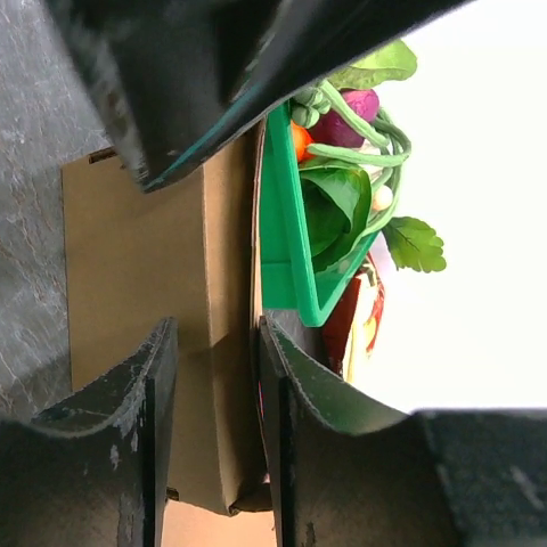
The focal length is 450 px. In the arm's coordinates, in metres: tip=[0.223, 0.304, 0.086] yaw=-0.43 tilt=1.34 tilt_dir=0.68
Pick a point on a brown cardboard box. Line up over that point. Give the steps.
Brown cardboard box: at (170, 251)
Spot straight below the gripper: (215, 328)
Offset right in the image ≈ -0.007 m
Offset up in the image ≈ 0.028 m
Image right, in the arm's axes = (cos(yaw), sin(yaw)) = (cos(-0.43), sin(-0.43)) = (0.909, -0.417)
Image up, in the arm's axes = (-sin(yaw), cos(yaw)) = (0.417, 0.909)
Move = offset right × image right + offset up × image up = -0.007 × (0.909, -0.417) + 0.028 × (0.417, 0.909) = (0.005, 0.028) m
Goal = tip + move = (0.223, 0.304) + (0.005, 0.028) = (0.228, 0.332) m
Length of the move = √(0.005² + 0.028²) = 0.028 m
Lined up already (within 0.02 m)? 0.028 ≥ 0.02, so no
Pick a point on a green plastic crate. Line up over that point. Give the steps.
Green plastic crate: at (291, 285)
Spot straight below the gripper: (215, 328)
Offset right in the image ≈ 0.157 m
Offset up in the image ≈ 0.038 m
Image right, in the arm's axes = (cos(yaw), sin(yaw)) = (cos(-0.43), sin(-0.43)) = (0.909, -0.417)
Image up, in the arm's axes = (-sin(yaw), cos(yaw)) = (0.417, 0.909)
Move = offset right × image right + offset up × image up = 0.157 × (0.909, -0.417) + 0.038 × (0.417, 0.909) = (0.159, -0.031) m
Goal = tip + move = (0.223, 0.304) + (0.159, -0.031) = (0.382, 0.273) m
Length of the move = √(0.159² + (-0.031)²) = 0.162 m
Lined up already (within 0.02 m)? 0.162 ≥ 0.02, so no
